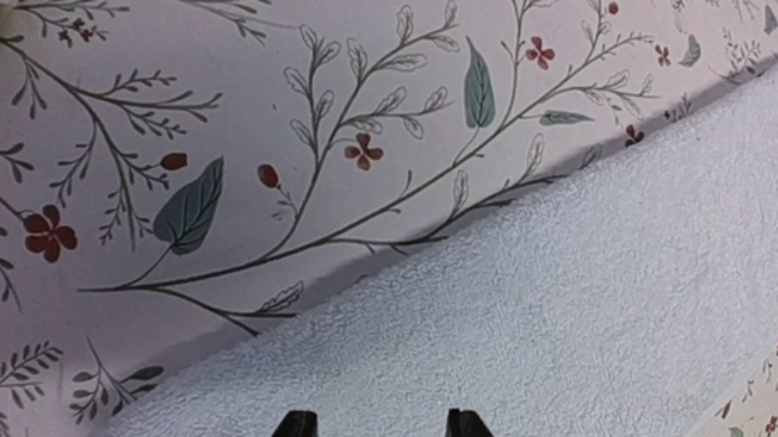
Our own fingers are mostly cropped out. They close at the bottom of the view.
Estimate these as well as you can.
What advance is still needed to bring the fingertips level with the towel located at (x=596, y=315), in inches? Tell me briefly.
3 inches from the fingertips.
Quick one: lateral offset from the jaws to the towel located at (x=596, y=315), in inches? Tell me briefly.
Roughly 4 inches to the right.
